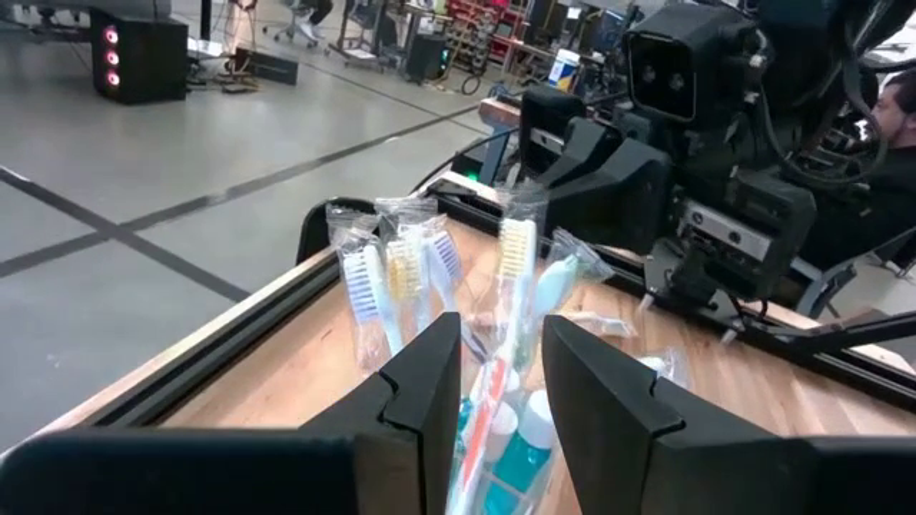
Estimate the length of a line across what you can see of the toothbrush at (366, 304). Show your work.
Physical size ~ 1.7 cm
Endpoints: (353, 308), (390, 298)
Size in the image = sqrt((390 - 353)**2 + (308 - 298)**2) = 38 px
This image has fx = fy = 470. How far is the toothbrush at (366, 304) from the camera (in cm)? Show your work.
Depth = focal length * physical size / size in the image = 470 * 1.7 / 38 = 21.0 cm
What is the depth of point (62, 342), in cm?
127.1
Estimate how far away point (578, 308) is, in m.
0.540
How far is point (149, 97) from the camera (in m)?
2.911
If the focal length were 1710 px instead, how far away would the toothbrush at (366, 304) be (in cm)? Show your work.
Depth = focal length * physical size / size in the image = 1710 * 1.7 / 38 = 76.5 cm
